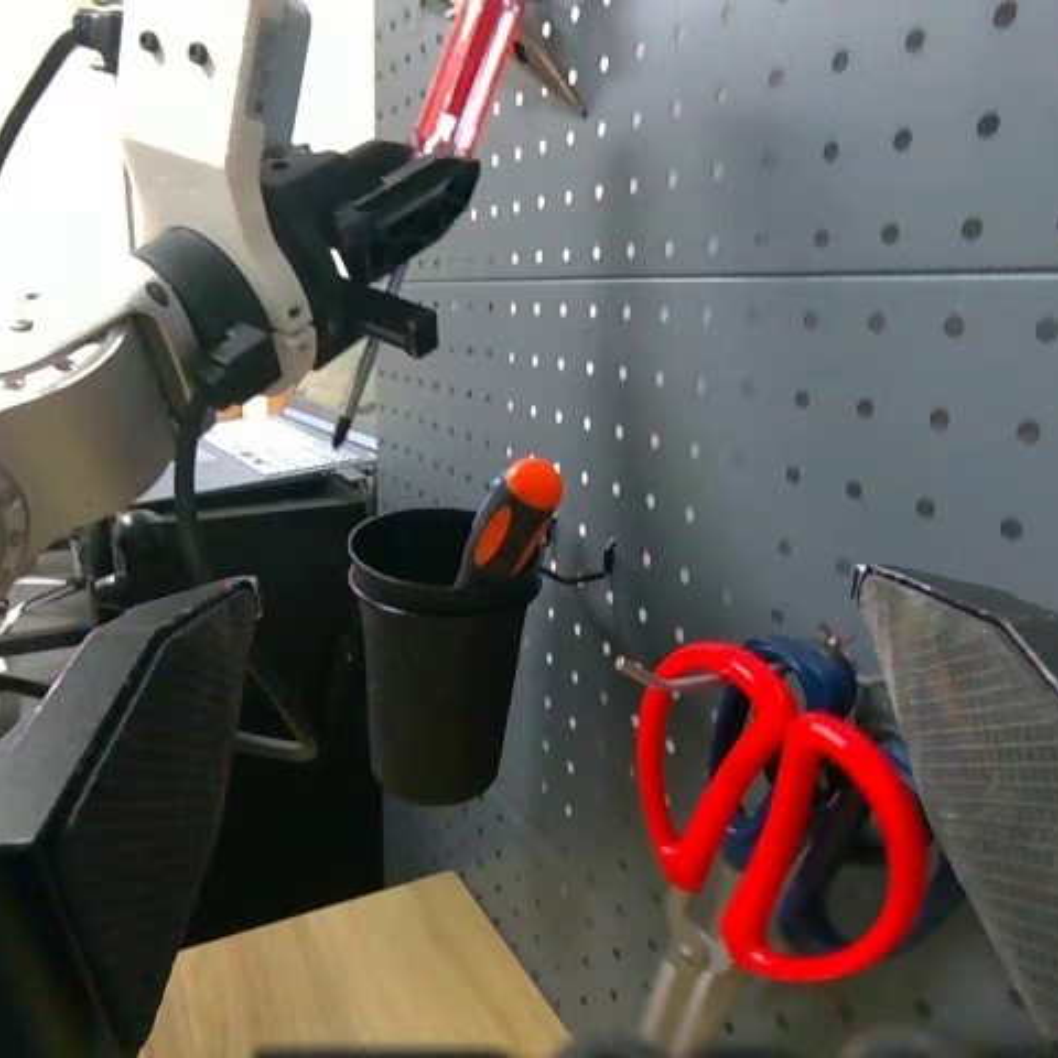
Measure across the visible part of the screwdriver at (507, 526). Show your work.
Real span ≈ 2.7 cm
Endpoints: (476, 513), (541, 541)
Apparent span = sqrt((541 - 476)^2 + (541 - 513)^2) = 71 px
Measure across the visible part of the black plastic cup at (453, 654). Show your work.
Real span ≈ 6.3 cm
Endpoints: (367, 664), (518, 647)
Apparent span = sqrt((518 - 367)^2 + (664 - 647)^2) = 152 px
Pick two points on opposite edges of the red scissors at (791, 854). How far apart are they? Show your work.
Real span ≈ 8.5 cm
Endpoints: (748, 650), (818, 982)
Apparent span = sqrt((818 - 748)^2 + (982 - 650)^2) = 339 px
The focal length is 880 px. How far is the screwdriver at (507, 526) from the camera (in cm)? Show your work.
Depth = focal length * real span / apparent span = 880 * 2.7 / 71 = 33.5 cm
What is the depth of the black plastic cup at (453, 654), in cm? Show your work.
Depth = focal length * real span / apparent span = 880 * 6.3 / 152 = 36.5 cm
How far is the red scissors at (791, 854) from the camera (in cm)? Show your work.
Depth = focal length * real span / apparent span = 880 * 8.5 / 339 = 22.1 cm
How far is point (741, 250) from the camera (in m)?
0.289
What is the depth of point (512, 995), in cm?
48.7
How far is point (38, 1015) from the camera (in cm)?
6.3
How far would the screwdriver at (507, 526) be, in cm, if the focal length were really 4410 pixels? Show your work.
Depth = focal length * real span / apparent span = 4410 * 2.7 / 71 = 167.7 cm
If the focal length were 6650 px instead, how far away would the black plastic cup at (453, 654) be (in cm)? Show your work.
Depth = focal length * real span / apparent span = 6650 * 6.3 / 152 = 275.6 cm
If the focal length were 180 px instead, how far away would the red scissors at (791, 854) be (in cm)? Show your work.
Depth = focal length * real span / apparent span = 180 * 8.5 / 339 = 4.5 cm
